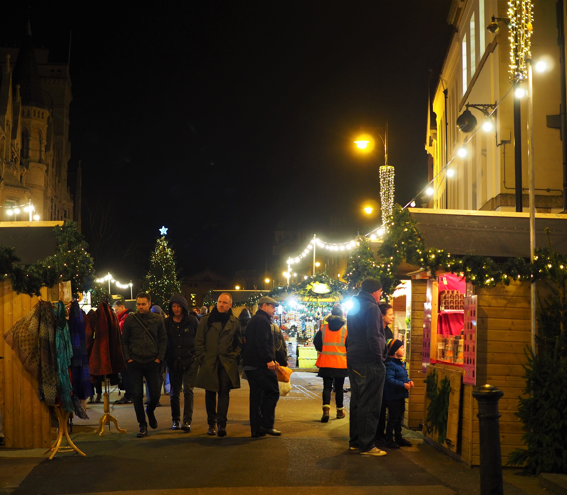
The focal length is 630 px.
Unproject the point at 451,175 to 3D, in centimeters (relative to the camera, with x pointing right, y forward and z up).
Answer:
(359, 1345, 154)

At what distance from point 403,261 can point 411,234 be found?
0.78m

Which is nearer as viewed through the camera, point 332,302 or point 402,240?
point 402,240

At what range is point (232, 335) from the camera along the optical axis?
9.38m

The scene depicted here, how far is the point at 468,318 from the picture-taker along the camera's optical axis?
25.8ft

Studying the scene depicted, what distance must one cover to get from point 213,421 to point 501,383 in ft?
13.5

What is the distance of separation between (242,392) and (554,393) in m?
8.98

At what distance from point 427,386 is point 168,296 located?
128ft

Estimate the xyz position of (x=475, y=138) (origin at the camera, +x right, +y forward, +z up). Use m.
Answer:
(6.15, 20.20, 3.48)

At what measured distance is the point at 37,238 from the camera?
8.48 m

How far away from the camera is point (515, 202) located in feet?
50.5

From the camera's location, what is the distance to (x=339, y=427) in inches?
398

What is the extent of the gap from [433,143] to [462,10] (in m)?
12.5

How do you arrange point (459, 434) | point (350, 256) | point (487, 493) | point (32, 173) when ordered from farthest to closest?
point (32, 173) → point (350, 256) → point (459, 434) → point (487, 493)

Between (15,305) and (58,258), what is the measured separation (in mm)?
868

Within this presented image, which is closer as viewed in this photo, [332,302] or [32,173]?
[332,302]

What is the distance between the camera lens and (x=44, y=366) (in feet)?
26.1

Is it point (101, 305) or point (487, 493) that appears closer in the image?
point (487, 493)

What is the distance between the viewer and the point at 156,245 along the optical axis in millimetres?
49062

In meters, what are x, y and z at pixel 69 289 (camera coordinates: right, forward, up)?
(-2.96, 8.71, -0.58)

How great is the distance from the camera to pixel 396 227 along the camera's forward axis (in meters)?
8.75

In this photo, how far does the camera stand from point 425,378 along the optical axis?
9680mm

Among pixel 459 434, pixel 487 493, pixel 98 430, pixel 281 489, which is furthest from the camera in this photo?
pixel 98 430
